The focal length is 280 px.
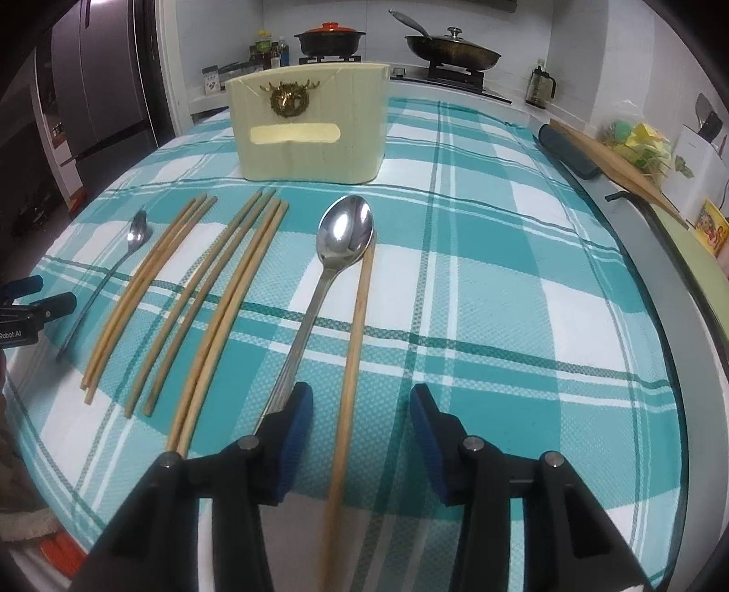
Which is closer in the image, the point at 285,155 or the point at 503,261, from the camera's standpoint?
the point at 503,261

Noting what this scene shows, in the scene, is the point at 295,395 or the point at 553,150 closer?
the point at 295,395

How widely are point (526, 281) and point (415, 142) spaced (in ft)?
0.882

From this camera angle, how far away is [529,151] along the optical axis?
385 mm

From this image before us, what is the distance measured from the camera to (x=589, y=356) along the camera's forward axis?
0.140 m

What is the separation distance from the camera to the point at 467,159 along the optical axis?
1.005ft

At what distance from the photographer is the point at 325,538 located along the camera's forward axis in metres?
0.090

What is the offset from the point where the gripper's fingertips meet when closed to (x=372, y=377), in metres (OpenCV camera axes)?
(0.005, -0.006, 0.008)

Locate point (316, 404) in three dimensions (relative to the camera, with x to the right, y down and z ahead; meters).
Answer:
(-0.021, 0.043, 0.128)

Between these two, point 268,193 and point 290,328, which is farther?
point 268,193

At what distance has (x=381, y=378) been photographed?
137 mm

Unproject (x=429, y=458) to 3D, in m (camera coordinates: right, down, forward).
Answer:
(0.022, 0.044, 0.077)

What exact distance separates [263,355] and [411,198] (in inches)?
7.32

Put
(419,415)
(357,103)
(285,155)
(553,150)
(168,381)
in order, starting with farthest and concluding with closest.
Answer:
(553,150), (285,155), (357,103), (168,381), (419,415)

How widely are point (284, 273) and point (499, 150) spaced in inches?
15.73

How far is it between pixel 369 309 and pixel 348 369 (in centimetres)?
4.1

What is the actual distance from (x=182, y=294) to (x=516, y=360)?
0.218 metres

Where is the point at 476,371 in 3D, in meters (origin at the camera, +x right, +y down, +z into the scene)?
(0.063, 0.030, 0.139)

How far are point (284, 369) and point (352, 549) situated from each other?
0.095 meters

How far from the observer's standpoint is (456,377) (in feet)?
0.450

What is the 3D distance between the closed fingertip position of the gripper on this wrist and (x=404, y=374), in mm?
24

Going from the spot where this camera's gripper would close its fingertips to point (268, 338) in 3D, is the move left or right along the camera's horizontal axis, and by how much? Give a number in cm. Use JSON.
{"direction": "left", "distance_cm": 5.2}

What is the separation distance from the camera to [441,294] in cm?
17.0

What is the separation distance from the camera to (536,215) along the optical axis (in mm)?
235

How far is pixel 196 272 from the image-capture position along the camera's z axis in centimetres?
17.8

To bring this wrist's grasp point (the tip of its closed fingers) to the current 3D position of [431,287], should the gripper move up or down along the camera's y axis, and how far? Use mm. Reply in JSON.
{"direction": "up", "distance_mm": 54}

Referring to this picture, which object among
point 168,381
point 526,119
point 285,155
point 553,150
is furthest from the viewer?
point 526,119
